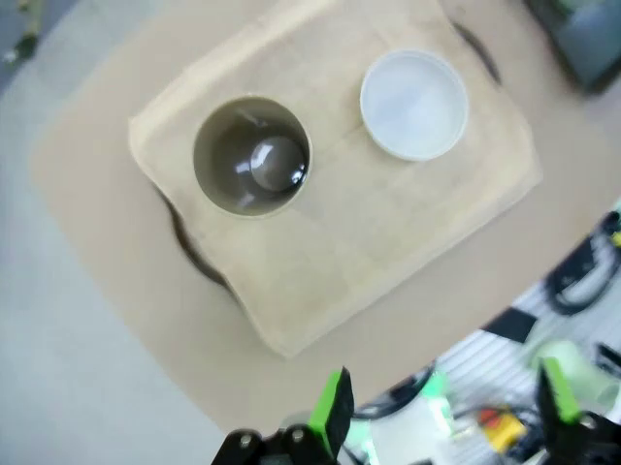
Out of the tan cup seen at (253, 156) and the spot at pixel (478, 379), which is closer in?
tan cup seen at (253, 156)
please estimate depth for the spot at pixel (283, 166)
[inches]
15.3
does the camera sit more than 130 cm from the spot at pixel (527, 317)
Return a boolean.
false
